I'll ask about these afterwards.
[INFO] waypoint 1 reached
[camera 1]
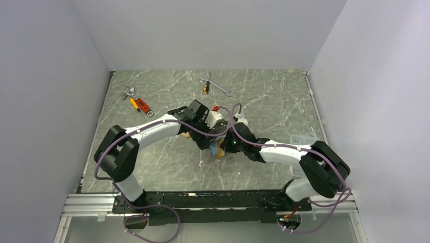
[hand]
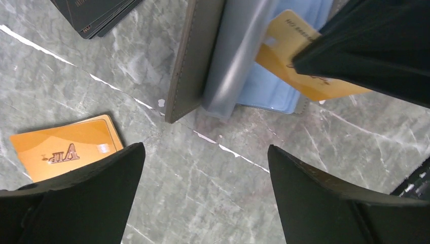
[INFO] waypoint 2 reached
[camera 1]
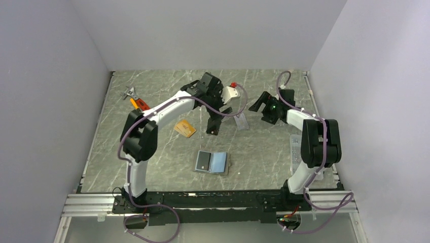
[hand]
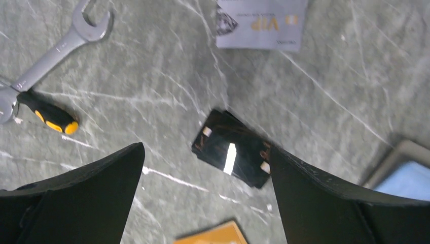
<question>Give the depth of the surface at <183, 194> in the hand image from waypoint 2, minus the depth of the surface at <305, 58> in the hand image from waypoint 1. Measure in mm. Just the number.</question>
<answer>151</answer>
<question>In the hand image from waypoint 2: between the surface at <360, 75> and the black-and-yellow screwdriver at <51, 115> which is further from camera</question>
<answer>black-and-yellow screwdriver at <51, 115></answer>
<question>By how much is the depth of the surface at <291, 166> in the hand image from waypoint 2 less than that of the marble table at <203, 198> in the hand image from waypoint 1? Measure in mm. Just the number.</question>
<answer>121</answer>
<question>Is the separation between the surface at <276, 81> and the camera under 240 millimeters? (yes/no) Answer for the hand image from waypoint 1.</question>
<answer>Yes.</answer>
